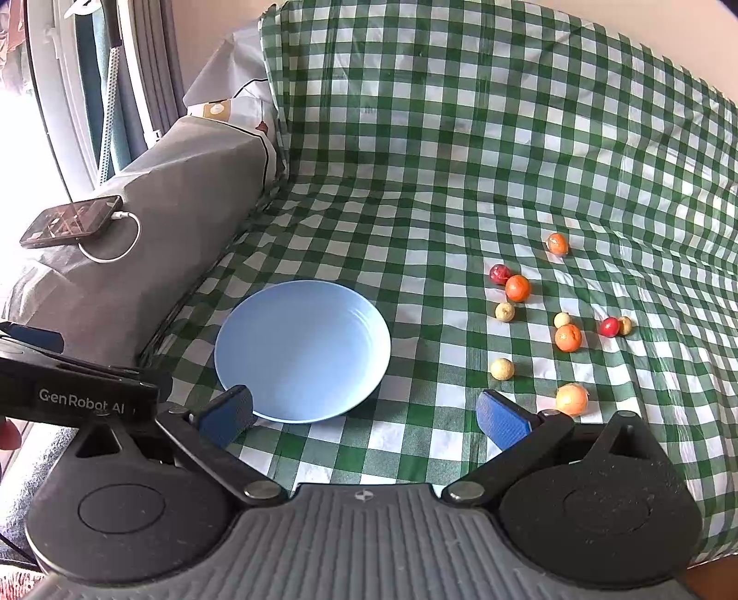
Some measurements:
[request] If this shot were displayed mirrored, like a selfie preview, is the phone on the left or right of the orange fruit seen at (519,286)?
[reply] right
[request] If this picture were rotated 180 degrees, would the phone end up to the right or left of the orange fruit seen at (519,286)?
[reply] right
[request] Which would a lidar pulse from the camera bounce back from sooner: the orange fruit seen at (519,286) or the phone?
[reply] the phone
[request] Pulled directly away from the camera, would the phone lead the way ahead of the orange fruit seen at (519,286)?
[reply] no
